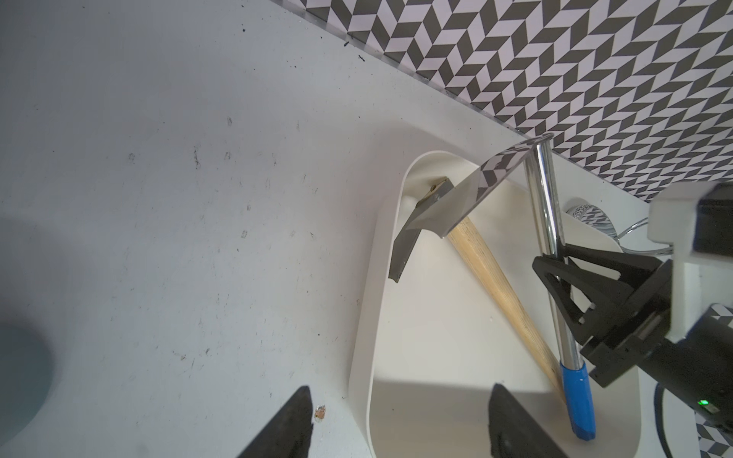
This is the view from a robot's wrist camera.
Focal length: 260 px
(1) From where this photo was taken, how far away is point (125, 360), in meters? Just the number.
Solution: 0.186
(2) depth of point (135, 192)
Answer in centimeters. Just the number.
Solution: 20.7
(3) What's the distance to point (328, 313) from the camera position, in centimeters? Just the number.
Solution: 25.4
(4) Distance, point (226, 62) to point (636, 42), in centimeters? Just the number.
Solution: 47.9
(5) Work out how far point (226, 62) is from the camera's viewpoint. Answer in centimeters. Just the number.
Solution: 25.9
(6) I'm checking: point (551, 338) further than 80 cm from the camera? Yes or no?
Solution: No.
